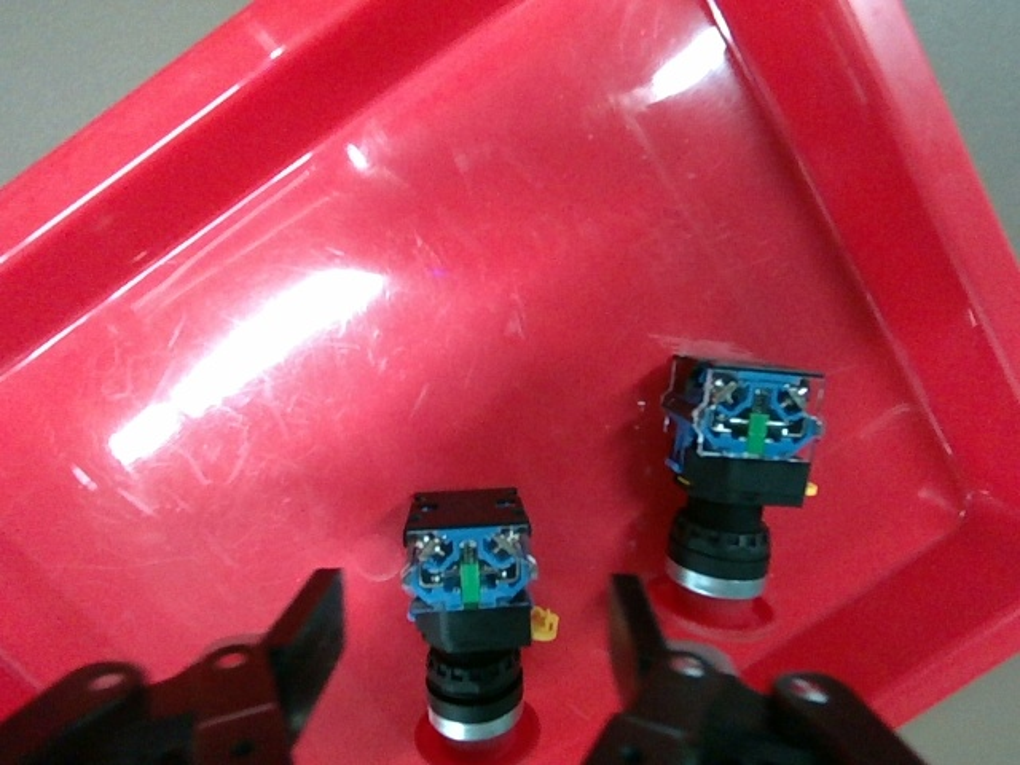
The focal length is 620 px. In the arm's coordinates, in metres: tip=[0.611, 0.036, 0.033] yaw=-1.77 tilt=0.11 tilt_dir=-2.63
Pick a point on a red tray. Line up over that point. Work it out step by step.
Red tray: pixel (391, 247)
Going straight down, the gripper lands at: (476, 617)
Gap right in the image ≈ -0.021 m
Gap up in the image ≈ 0.099 m
Image right, in the arm's axes = (cos(yaw), sin(yaw)) = (cos(-1.77), sin(-1.77)) = (-0.198, -0.980)
Image up, in the arm's axes = (-sin(yaw), cos(yaw)) = (0.980, -0.198)
Move = gap right · image right + gap up · image up = -0.021 · (-0.198, -0.980) + 0.099 · (0.980, -0.198) = (0.101, 0.001) m
Target = tip + move = (0.611, 0.036) + (0.101, 0.001) = (0.712, 0.037) m
Distance to move = √(0.101² + 0.001²) = 0.101 m
Lined up before moving (within 0.02 m)? 0.101 ≥ 0.02, so no
